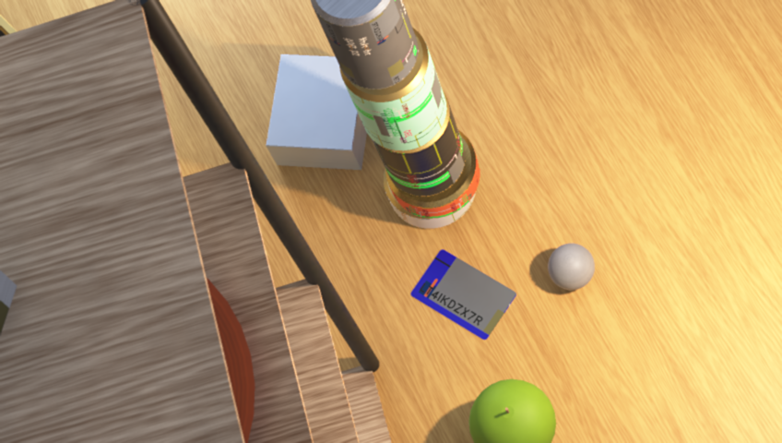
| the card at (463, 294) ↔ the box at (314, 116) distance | 0.22 m |
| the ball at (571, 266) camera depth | 1.73 m |
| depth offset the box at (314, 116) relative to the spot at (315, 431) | 0.32 m |
